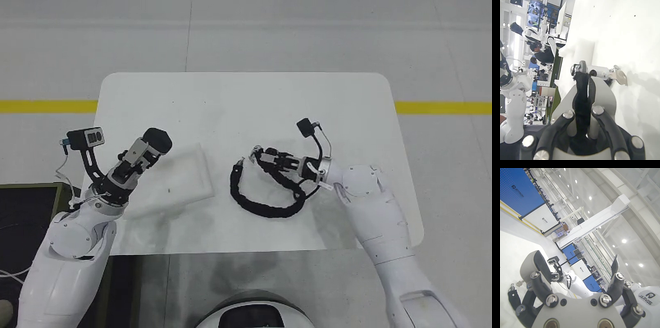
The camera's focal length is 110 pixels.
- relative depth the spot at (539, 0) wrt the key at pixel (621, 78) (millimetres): 5040
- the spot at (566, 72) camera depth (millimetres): 470
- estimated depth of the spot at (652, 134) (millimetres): 120
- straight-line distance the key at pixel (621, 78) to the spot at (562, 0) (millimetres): 6534
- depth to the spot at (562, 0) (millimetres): 5349
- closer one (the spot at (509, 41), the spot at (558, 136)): spot at (558, 136)
